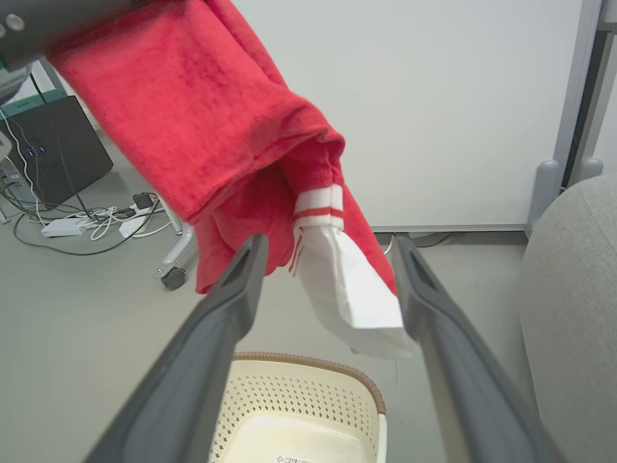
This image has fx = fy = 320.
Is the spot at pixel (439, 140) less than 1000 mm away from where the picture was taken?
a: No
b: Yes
b: Yes
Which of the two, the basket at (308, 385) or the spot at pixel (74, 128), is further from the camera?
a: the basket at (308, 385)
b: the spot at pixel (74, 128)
b: the spot at pixel (74, 128)
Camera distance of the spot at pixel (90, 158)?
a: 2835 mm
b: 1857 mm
b: 1857 mm
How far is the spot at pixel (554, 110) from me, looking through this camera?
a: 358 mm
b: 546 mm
b: 546 mm
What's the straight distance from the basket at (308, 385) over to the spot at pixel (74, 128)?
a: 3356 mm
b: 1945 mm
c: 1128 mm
b: 1945 mm
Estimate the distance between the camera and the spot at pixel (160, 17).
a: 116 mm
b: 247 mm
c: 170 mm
a: 116 mm
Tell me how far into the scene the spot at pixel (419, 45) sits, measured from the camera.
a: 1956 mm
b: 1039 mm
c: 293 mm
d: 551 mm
d: 551 mm
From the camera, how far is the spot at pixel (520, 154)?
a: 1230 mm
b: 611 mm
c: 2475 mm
b: 611 mm
